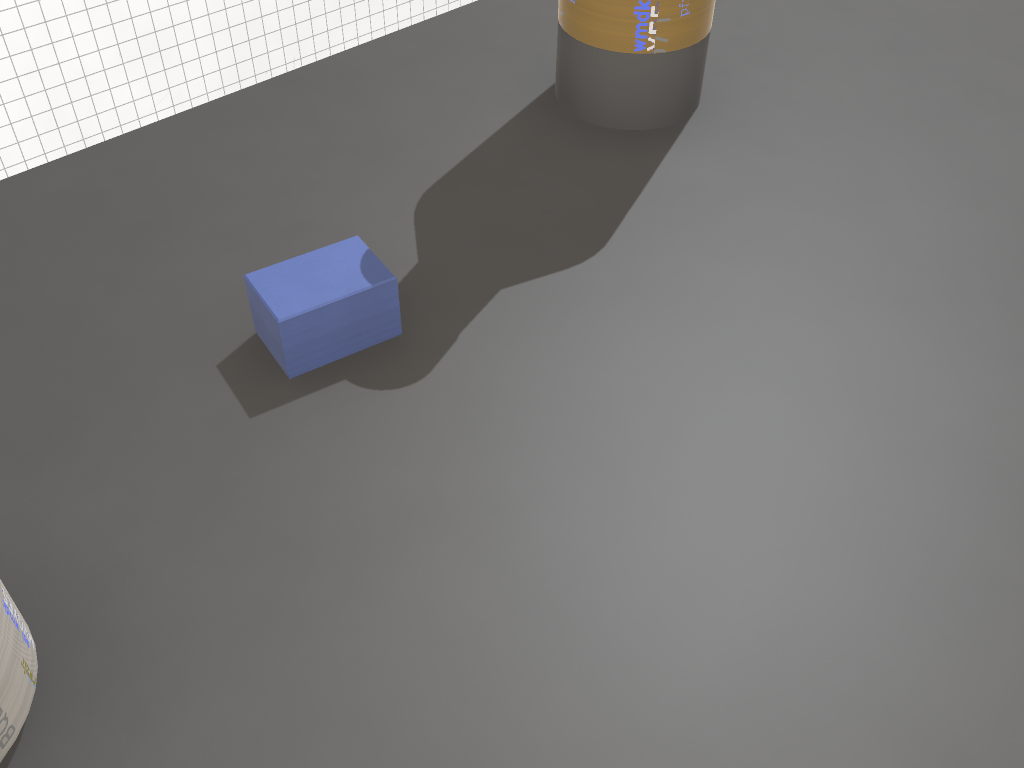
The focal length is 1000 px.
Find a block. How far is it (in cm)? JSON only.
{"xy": [324, 305], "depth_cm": 35.2}
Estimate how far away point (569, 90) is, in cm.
50.0
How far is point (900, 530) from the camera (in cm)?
31.7
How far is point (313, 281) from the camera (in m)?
0.361
